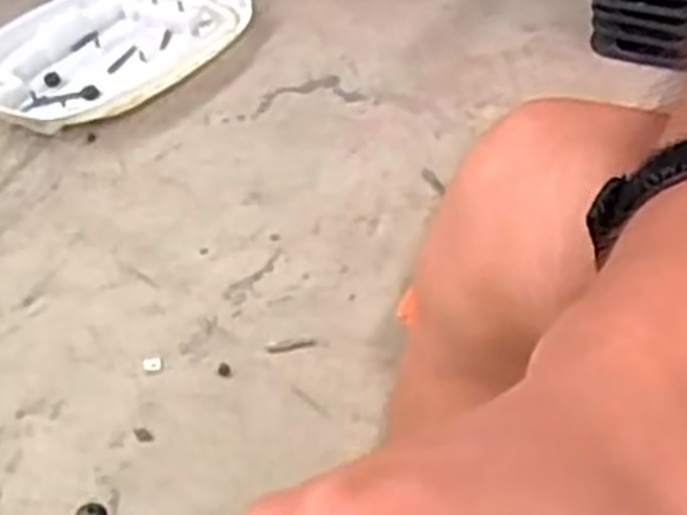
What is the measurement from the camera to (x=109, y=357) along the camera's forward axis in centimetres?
89.5

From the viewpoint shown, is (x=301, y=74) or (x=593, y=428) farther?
(x=301, y=74)

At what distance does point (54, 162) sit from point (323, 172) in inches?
12.29

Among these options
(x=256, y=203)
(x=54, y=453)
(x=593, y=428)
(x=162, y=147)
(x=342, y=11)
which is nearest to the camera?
(x=593, y=428)

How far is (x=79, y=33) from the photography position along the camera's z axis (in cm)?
127.8

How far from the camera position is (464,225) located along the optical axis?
1.068ft

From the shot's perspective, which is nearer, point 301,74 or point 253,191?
point 253,191

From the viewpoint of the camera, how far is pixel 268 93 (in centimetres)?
116.8

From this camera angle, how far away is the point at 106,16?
129.7 centimetres

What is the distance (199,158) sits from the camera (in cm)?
109.7

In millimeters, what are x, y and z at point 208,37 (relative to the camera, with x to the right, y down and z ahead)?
(-173, -282, 1257)

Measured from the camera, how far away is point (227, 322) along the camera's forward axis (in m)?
0.907

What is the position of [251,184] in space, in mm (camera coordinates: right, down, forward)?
(-96, -78, 1039)

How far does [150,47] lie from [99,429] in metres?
0.591

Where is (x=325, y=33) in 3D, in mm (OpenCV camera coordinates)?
(-23, -287, 1241)

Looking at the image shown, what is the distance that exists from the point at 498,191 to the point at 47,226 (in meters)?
0.814

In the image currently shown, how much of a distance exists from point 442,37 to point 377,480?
1135 mm

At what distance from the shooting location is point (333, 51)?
1215 mm

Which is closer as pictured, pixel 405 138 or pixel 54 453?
pixel 54 453

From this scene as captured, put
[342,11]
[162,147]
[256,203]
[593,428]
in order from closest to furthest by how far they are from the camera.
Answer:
[593,428]
[256,203]
[162,147]
[342,11]

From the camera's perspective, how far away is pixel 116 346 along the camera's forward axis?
0.904m

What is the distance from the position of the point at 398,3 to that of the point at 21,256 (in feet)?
1.945

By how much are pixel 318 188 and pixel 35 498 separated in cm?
40.2
